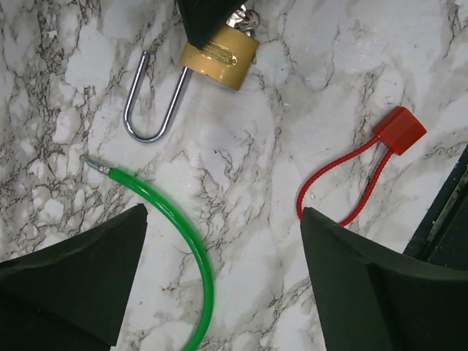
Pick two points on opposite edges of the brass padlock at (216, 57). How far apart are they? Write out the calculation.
Real size: about 4.4 cm
Opposite edges: (208, 76), (231, 27)
Apparent size = sqrt((231 - 208)^2 + (76 - 27)^2) = 54 px
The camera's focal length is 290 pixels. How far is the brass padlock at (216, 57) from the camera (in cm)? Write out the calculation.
Depth = focal length * real size / apparent size = 290 * 4.4 / 54 = 23.6 cm
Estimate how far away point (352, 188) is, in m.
0.283
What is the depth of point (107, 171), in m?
0.280
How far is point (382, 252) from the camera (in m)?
0.087
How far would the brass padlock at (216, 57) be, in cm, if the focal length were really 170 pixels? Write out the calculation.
Depth = focal length * real size / apparent size = 170 * 4.4 / 54 = 13.9 cm
